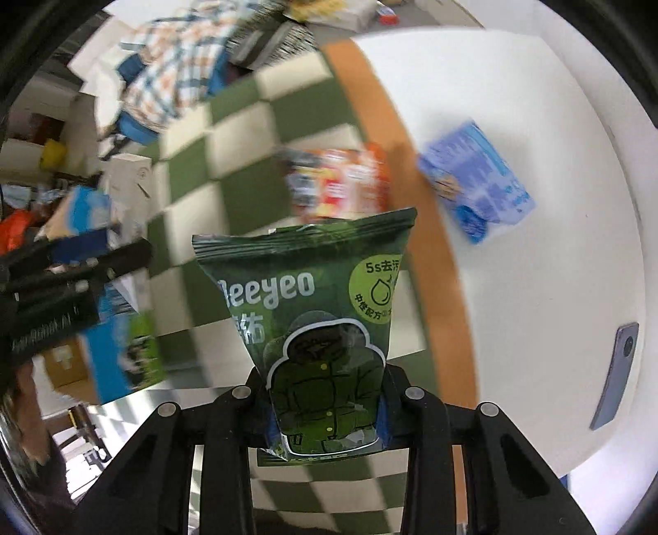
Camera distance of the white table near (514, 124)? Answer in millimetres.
Roughly 175 millimetres.

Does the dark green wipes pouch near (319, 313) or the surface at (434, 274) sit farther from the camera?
The surface at (434, 274).

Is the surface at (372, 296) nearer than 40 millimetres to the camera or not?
No.

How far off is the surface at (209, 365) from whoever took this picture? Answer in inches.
Roughly 10.0 inches.

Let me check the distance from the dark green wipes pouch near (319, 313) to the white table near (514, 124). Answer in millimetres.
Roughly 286 millimetres.

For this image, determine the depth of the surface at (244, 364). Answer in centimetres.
Roughly 24.5 centimetres.

